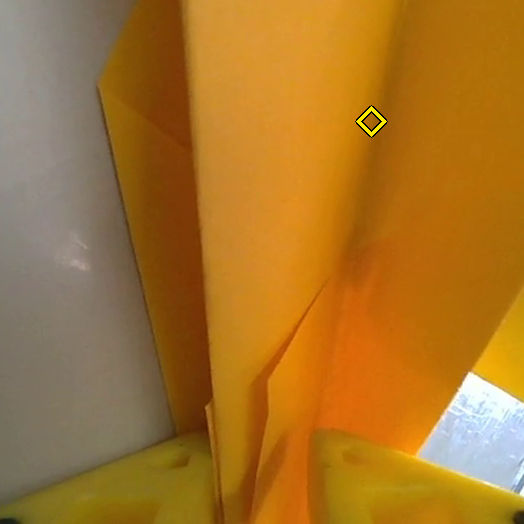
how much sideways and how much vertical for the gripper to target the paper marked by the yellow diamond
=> Move 0.015 m right and 0.053 m up.
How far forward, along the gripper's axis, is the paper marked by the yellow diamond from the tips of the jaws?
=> 0.012 m along the approach axis.
